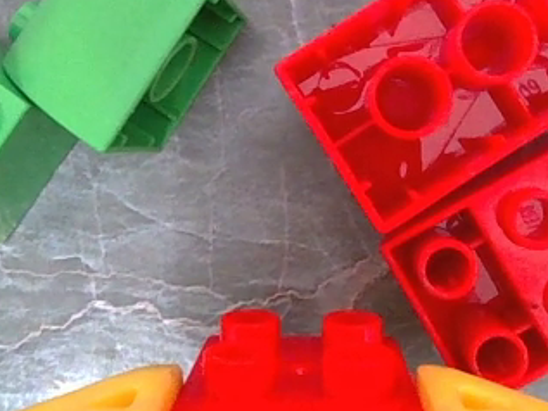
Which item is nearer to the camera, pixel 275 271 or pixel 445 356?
pixel 445 356

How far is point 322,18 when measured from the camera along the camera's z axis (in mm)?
126

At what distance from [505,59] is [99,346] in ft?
0.305

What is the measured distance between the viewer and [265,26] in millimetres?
128

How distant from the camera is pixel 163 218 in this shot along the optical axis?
133 mm

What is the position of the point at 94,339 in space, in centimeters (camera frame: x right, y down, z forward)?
(-3.5, 2.6, 13.6)

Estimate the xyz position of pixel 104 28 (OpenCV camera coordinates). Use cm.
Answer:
(-2.6, -2.7, 10.1)

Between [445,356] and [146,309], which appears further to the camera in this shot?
[146,309]

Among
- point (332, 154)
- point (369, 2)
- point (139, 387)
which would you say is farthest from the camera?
point (369, 2)

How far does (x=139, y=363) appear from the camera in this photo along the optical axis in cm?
13.6

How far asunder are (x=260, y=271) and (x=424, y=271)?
0.121 feet

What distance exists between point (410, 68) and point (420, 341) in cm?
5.4

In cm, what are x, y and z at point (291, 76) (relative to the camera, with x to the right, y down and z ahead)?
(0.3, -2.1, 10.9)

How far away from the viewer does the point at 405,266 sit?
0.112 metres

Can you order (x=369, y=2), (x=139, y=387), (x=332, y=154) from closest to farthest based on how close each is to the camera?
(x=139, y=387), (x=332, y=154), (x=369, y=2)

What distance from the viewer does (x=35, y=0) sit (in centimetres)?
13.2

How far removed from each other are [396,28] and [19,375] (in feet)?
0.327

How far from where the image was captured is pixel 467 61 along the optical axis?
0.103 m

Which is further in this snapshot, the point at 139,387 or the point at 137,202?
the point at 137,202

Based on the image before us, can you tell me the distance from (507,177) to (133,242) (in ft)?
0.233

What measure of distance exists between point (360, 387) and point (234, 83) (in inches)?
2.68

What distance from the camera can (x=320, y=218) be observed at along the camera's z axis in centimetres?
13.0

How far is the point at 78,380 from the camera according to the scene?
0.137 metres
